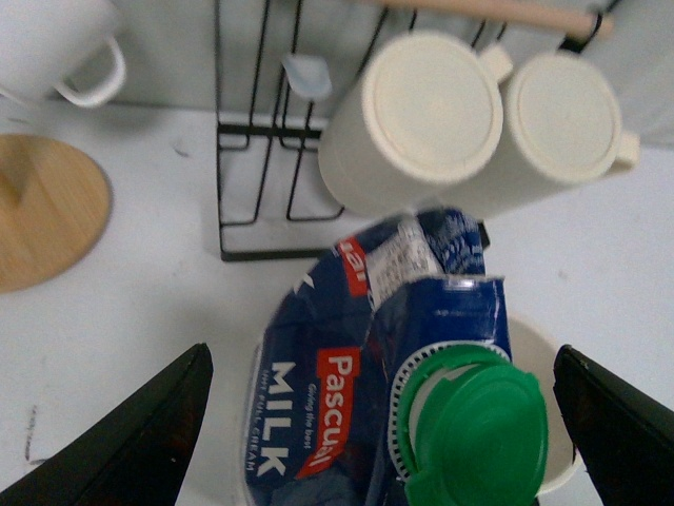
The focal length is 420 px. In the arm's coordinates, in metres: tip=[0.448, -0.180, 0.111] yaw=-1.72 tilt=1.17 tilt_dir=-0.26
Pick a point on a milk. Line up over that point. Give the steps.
Milk: at (317, 412)
Going straight down, the gripper lands at: (374, 347)
Gap right in the picture ~ -0.002 m
Gap up in the picture ~ -0.001 m
Picture right, in the arm's axes = (cos(yaw), sin(yaw)) = (cos(-1.72), sin(-1.72)) = (-0.149, -0.989)
Picture up, in the arm's axes = (-sin(yaw), cos(yaw)) = (0.989, -0.149)
Move = gap right * picture right + gap up * picture up = -0.002 * (-0.149, -0.989) + (-0.001) * (0.989, -0.149) = (-0.001, 0.002) m
Target = tip + move = (0.448, -0.180) + (-0.001, 0.002) = (0.447, -0.178) m
Distance to move = sqrt((-0.001)**2 + 0.002**2) = 0.002 m
Lined up already (within 0.02 m)? 0.002 < 0.02, so yes
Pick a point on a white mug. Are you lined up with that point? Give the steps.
White mug: at (53, 47)
Going straight down, the gripper lands at: (374, 347)
Gap right in the picture ~ -0.138 m
Gap up in the picture ~ 0.153 m
Picture right, in the arm's axes = (cos(yaw), sin(yaw)) = (cos(-1.72), sin(-1.72)) = (-0.149, -0.989)
Picture up, in the arm's axes = (-sin(yaw), cos(yaw)) = (0.989, -0.149)
Move = gap right * picture right + gap up * picture up = -0.138 * (-0.149, -0.989) + 0.153 * (0.989, -0.149) = (0.172, 0.114) m
Target = tip + move = (0.448, -0.180) + (0.172, 0.114) = (0.620, -0.066) m
Distance to move = sqrt(0.172**2 + 0.114**2) = 0.206 m
Lined up (within 0.02 m)? 0.206 >= 0.02, so no
